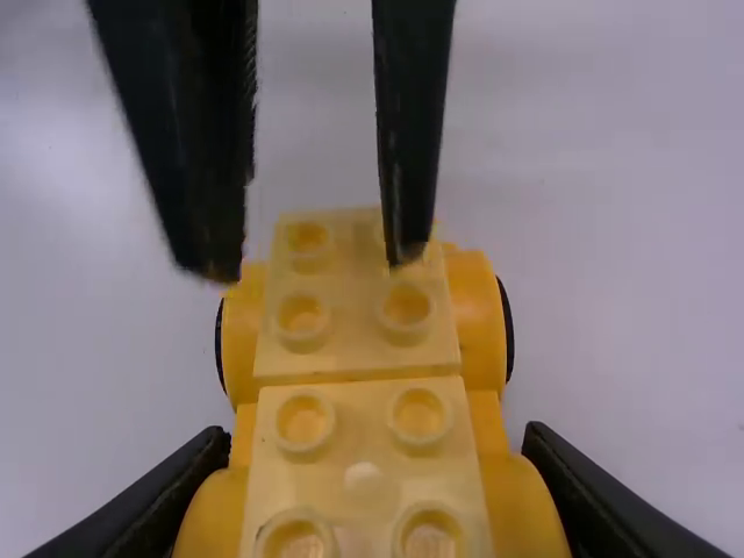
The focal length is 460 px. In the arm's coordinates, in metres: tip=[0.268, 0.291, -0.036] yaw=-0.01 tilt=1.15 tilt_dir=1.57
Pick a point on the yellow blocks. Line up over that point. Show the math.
Yellow blocks: at (362, 431)
Where the gripper would land: (376, 451)
Error right in the image: about -0.001 m
Error up in the image: about -0.008 m (measured in the arm's xy plane; from this camera angle, the point appears above the landing spot)
Image right, in the arm's axes = (cos(yaw), sin(yaw)) = (cos(-0.01), sin(-0.01)) = (1.000, -0.010)
Image up, in the arm's axes = (-sin(yaw), cos(yaw)) = (0.010, 1.000)
Move = error right * image right + error up * image up = -0.001 * (1.000, -0.010) + (-0.008) * (0.010, 1.000) = (-0.001, -0.008) m
Target = tip + move = (0.268, 0.291) + (-0.001, -0.008) = (0.267, 0.283) m
Length of the move = sqrt((-0.001)^2 + (-0.008)^2) = 0.008 m
Lined up already (within 0.02 m)? 0.008 < 0.02, so yes
